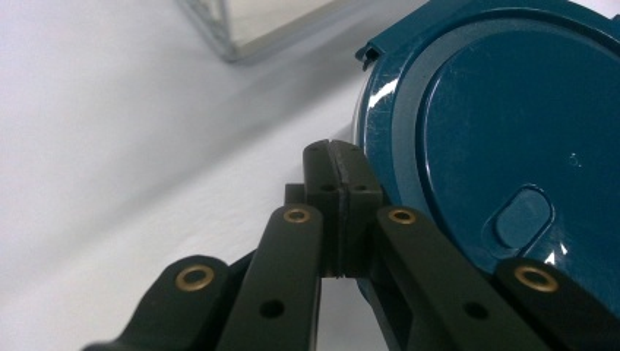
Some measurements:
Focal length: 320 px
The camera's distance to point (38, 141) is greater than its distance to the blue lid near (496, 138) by 4 cm.
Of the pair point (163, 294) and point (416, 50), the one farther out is point (416, 50).
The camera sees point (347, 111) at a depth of 18 cm.
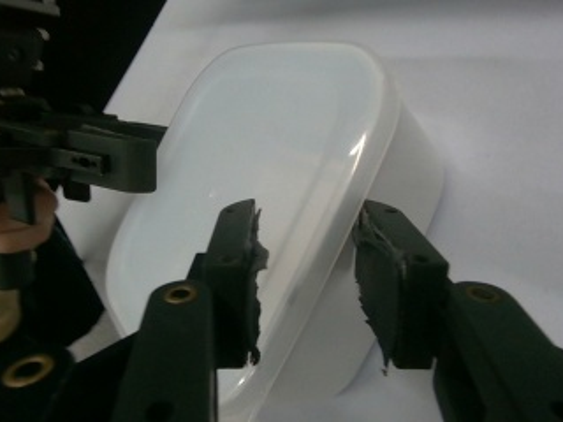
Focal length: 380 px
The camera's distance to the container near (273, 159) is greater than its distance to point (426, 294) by 5 cm.
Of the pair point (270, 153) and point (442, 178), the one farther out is point (442, 178).
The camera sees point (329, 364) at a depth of 14 cm.
